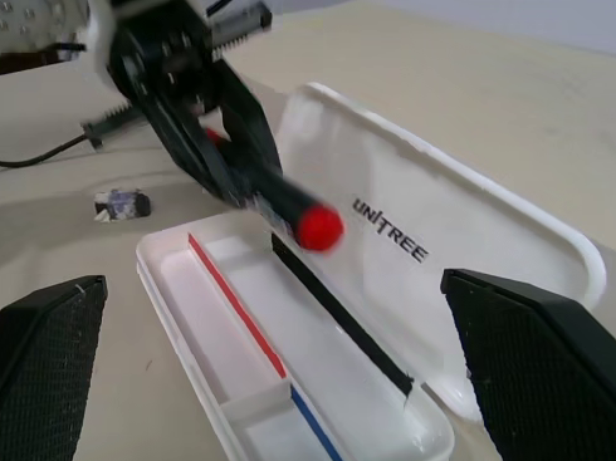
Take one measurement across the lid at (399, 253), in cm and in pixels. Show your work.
True size ≈ 9.3 cm
Edges: (351, 312), (469, 168)
Apparent size = √((469 - 351)² + (312 - 168)²) = 186 px
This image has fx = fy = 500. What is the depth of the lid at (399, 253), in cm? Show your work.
Depth = focal length · true size / apparent size = 500 · 9.3 / 186 = 25.0 cm
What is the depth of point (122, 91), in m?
0.237
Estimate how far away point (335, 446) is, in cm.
20.5
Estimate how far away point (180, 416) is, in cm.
23.1
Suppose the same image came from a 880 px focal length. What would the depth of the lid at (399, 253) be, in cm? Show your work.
Depth = focal length · true size / apparent size = 880 · 9.3 / 186 = 44.0 cm
